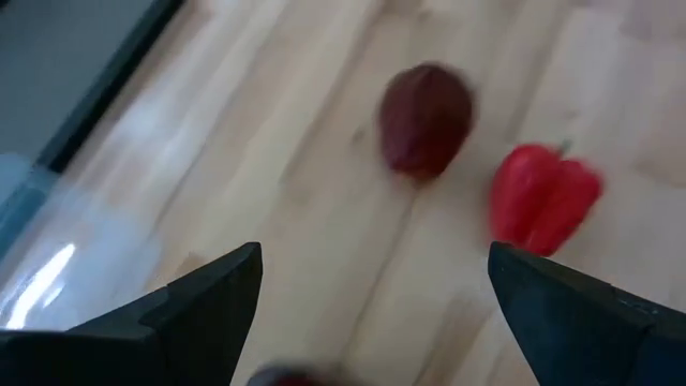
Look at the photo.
(1) Quick one: is the red pepper at (546, 198) right or left of the gripper in the frame?
Solution: right
(2) in this photo, which way does the maroon pepper at (426, 119) have to slide to end up at the red pepper at (546, 198): right or left?
Solution: right
(3) If the goal is to widen the gap to the maroon pepper at (426, 119), should the gripper travel up or down in the image?
Solution: down
(4) Which direction on screen, down or up, brings the maroon pepper at (426, 119) to the red pepper at (546, 198)?
Solution: down
(5) After the gripper moves 0.25 m in its pointing direction, are the fingertips short of the point level with the maroon pepper at (426, 119)? Return a boolean.
Solution: false
(6) Would moving the gripper ahead by 0.077 m carry its fingertips past the red pepper at (546, 198)? Return a boolean.
Solution: false
